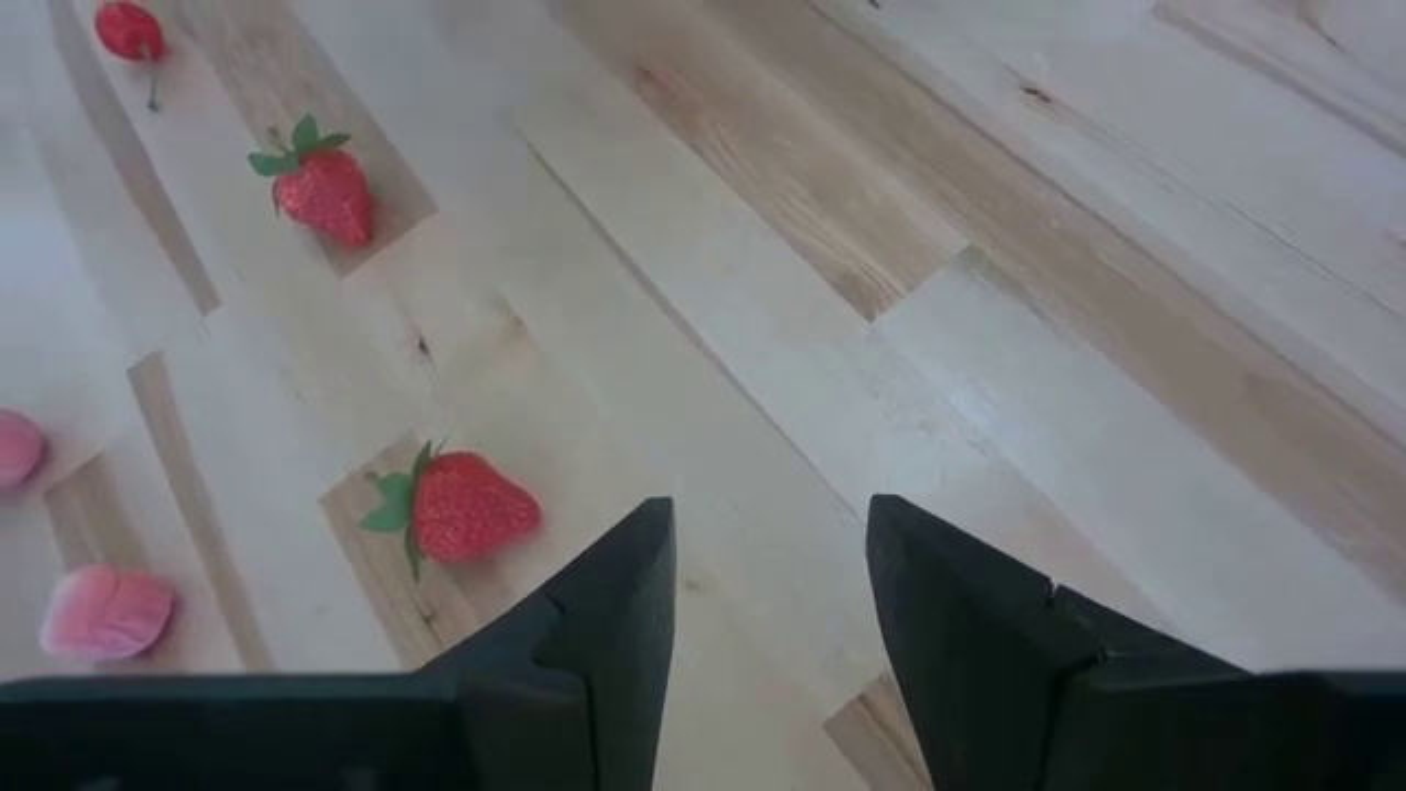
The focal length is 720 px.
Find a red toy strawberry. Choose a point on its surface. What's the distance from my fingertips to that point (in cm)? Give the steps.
Where the fingertips would meet: at (777, 522), depth ~ 10.9 cm
Red toy strawberry: at (319, 179), depth ~ 25.8 cm
Ahead = object depth - fingertip depth = 25.8 - 10.9 = 14.9 cm
Right of the fingertips ~ -15.2 cm
Down from the fingertips ~ -9.9 cm
Total distance = sqrt(ahead**2 + right**2 + down**2) = sqrt(14.9**2 + (-15.2)**2 + (-9.9)**2) = 23.5 cm
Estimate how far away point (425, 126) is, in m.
0.293
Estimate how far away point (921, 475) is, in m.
0.207
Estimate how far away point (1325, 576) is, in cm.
18.0
